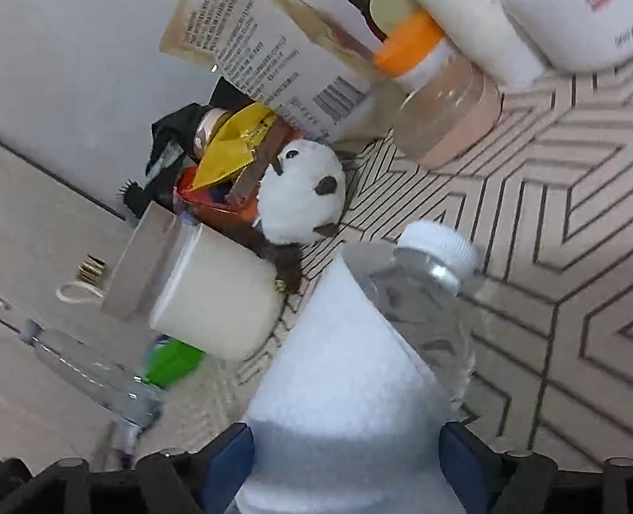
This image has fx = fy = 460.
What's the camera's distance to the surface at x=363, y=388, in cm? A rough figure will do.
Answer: 13
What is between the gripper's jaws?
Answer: a white cloth
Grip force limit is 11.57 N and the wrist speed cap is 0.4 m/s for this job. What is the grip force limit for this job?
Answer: 11.57 N
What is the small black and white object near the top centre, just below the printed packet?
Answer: a panda figure
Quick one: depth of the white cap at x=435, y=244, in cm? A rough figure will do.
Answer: 18
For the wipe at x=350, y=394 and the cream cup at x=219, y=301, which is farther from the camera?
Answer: cream cup
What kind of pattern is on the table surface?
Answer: dark geometric lines
